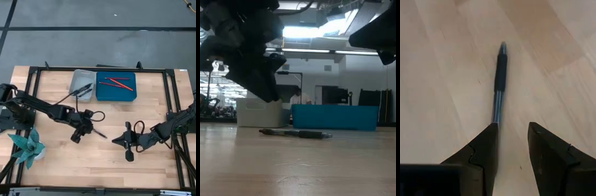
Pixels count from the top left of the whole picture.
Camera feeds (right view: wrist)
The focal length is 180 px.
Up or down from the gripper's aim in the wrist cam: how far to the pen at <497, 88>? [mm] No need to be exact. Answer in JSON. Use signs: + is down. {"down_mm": -6}
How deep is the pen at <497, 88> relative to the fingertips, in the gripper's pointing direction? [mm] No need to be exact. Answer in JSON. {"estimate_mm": 73}
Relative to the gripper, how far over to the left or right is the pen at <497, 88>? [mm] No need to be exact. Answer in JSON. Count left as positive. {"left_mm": 11}
